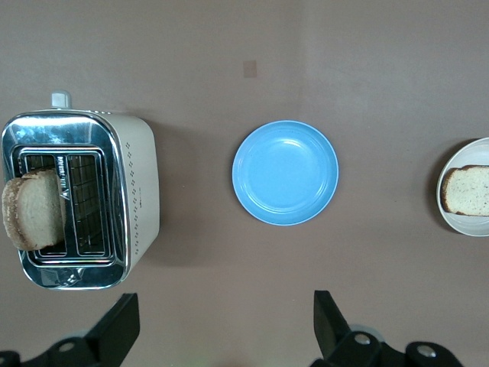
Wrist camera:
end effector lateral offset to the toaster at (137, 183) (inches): 6.0 to the left
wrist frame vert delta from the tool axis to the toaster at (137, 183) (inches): 1.7 up
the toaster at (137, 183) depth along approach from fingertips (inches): 10.9
